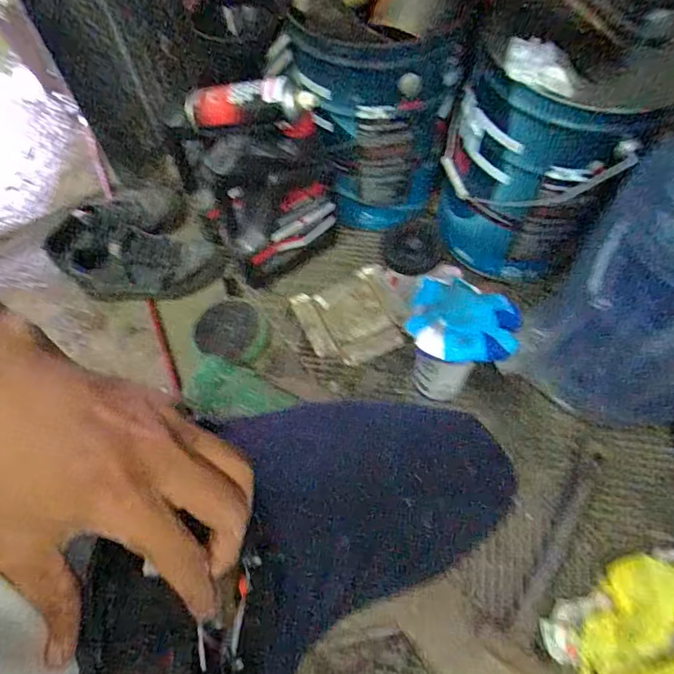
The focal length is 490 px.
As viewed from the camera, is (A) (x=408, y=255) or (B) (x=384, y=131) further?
(A) (x=408, y=255)

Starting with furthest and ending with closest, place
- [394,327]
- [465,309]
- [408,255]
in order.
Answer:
[408,255]
[394,327]
[465,309]

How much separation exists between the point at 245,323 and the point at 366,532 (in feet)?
1.746

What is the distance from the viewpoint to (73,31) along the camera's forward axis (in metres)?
0.803

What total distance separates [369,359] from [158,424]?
63.7cm

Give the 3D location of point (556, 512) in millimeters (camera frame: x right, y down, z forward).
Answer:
(323, 258, 723)

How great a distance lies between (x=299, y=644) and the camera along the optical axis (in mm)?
419

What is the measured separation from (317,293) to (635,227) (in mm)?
524

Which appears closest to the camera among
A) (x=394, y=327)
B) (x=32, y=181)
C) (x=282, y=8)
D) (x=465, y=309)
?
(x=465, y=309)

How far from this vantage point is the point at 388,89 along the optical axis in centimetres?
72.5

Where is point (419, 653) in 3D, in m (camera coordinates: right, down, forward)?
(0.109, 0.417, 0.648)

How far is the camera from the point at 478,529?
0.456 meters

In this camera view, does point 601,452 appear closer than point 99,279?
Yes

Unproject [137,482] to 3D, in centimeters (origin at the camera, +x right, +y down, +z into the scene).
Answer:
(-8.7, 6.4, 21.6)

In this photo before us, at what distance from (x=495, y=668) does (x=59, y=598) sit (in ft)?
1.948

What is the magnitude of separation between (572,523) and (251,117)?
2.474 ft

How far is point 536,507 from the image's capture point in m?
0.728

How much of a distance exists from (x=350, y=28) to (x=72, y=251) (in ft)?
2.070

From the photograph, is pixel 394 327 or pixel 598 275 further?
pixel 394 327

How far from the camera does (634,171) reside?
62.1 centimetres

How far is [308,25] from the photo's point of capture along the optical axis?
690mm

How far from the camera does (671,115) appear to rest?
0.590 meters

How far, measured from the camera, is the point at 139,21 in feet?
2.781
